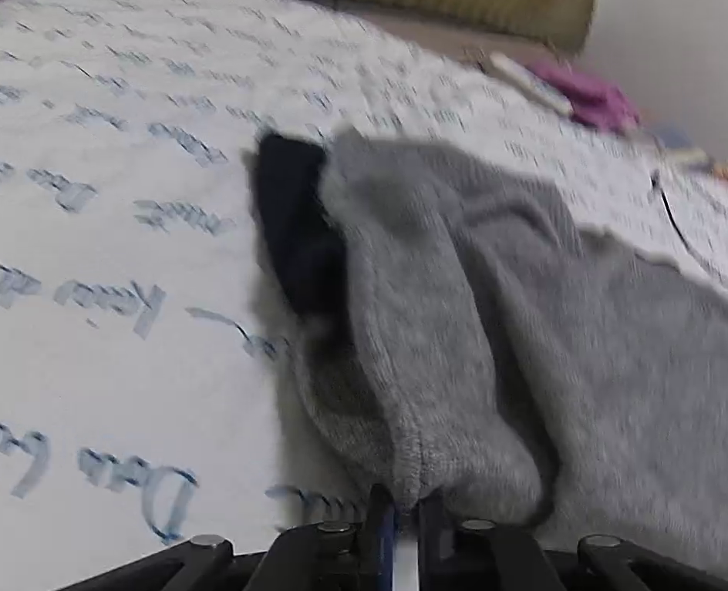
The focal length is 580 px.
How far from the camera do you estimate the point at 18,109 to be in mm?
262

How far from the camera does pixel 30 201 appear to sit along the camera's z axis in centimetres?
21.8

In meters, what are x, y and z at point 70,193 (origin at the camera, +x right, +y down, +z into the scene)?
(-0.131, -0.048, 0.233)

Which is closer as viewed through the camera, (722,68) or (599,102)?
(599,102)

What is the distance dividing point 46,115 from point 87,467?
21.5 cm

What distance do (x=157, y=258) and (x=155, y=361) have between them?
2.20 inches

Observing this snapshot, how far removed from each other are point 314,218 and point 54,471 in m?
0.156

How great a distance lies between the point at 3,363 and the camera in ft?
0.515

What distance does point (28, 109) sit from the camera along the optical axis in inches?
10.48

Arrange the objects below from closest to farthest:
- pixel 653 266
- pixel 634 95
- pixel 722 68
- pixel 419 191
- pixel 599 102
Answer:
1. pixel 419 191
2. pixel 653 266
3. pixel 599 102
4. pixel 722 68
5. pixel 634 95

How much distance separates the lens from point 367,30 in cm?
63.9

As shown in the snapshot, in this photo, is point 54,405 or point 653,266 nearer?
point 54,405

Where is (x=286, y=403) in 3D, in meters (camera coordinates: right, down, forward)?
(-0.026, 0.036, 0.191)

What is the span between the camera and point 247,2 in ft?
1.876

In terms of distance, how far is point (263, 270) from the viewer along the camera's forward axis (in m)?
0.242

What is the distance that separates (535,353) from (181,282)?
134 millimetres

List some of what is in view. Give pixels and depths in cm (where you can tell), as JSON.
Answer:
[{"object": "printed bedsheet", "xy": [25, 218], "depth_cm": 21.0}, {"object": "grey knit sweater", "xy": [604, 342]}]

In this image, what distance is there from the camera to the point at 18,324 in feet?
0.560
